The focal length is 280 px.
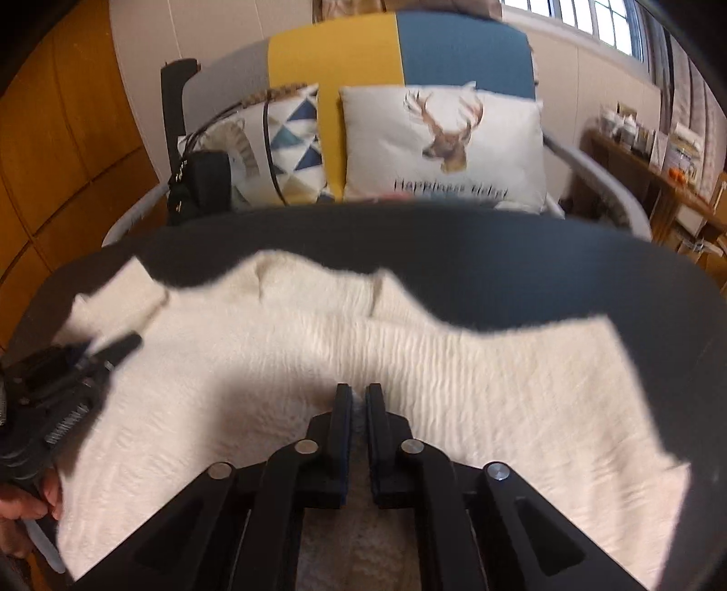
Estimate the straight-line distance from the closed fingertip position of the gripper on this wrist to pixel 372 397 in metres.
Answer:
0.021

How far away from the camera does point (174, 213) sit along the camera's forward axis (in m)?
0.633

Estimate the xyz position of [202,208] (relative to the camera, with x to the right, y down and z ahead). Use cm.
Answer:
(-37.2, -25.7, 55.6)

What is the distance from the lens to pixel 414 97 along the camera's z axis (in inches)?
18.63

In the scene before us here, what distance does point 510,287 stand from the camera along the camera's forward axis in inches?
7.04

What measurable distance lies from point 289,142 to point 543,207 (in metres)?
0.638

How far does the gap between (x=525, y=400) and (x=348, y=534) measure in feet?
0.313

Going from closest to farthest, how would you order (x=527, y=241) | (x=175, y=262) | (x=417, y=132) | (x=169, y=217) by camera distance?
(x=527, y=241)
(x=175, y=262)
(x=417, y=132)
(x=169, y=217)

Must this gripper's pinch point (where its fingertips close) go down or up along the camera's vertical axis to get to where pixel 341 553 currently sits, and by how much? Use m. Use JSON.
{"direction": "down", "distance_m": 0.049}

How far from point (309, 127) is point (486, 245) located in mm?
572

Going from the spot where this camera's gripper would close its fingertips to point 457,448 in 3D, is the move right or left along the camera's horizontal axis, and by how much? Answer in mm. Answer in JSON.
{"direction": "right", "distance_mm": 38}

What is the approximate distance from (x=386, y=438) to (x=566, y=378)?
100 millimetres

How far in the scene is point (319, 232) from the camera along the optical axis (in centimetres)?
24.9

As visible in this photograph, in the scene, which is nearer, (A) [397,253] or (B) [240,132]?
(A) [397,253]

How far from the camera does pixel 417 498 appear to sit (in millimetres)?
63

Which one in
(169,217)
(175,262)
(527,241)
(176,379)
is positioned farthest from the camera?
(169,217)

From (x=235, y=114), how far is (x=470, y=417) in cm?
83.0

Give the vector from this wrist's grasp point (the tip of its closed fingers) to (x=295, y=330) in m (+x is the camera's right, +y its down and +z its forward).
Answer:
(-0.036, -0.029, 0.023)

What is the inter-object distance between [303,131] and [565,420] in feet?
2.324

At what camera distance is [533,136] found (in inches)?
17.89

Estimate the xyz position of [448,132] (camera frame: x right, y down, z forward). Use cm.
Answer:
(19.4, -39.4, 48.4)

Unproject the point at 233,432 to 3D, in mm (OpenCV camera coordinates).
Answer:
(-57, 53, 111)

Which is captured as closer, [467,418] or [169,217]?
[467,418]

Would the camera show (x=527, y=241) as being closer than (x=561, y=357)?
No

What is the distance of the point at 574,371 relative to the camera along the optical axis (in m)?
0.112

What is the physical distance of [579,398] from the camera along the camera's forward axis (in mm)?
102

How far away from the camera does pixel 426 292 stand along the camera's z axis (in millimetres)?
186
